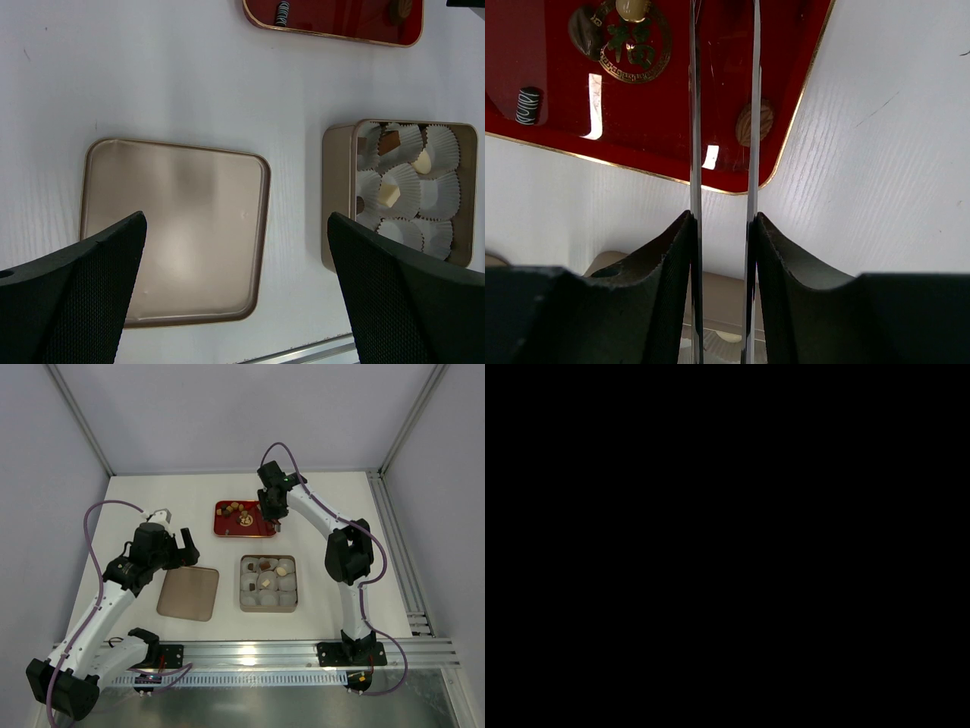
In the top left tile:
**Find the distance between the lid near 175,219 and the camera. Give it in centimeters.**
Roughly 30.9 cm from the viewpoint.

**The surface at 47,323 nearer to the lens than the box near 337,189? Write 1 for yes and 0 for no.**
1

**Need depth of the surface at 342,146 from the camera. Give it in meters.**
The depth is 0.327 m.

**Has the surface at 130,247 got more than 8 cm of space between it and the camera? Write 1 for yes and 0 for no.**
1

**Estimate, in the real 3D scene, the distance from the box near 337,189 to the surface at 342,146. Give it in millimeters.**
Roughly 49 mm.

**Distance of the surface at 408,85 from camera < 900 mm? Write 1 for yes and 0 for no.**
1

